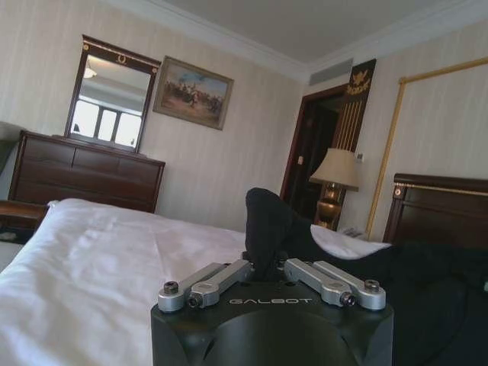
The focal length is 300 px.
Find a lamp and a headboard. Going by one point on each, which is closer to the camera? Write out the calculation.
Lamp: pixel (336, 171), depth ≈ 251.2 cm
Headboard: pixel (436, 210), depth ≈ 197.7 cm
Compare the depths: 197.7 < 251.2
Closer to the camera: headboard
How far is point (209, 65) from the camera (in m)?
3.382
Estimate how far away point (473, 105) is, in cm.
193.4
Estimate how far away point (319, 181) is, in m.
2.614
